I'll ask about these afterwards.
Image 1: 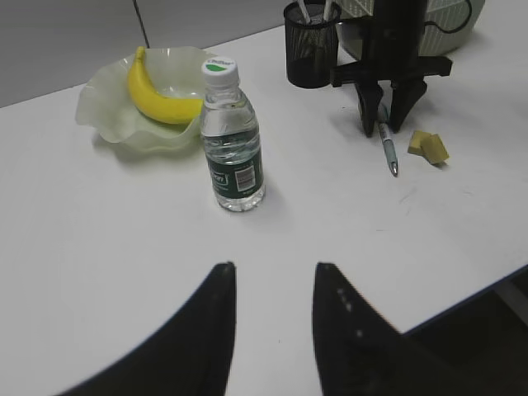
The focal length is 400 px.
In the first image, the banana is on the left.
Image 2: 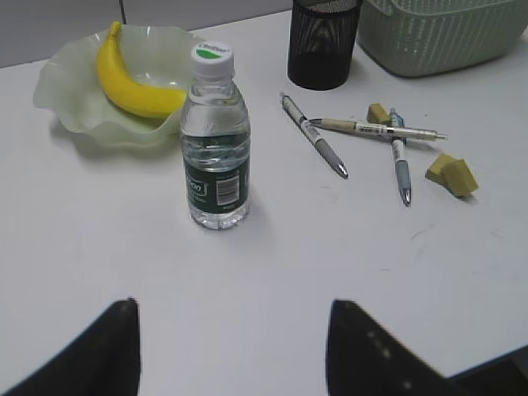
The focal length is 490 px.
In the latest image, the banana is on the left.
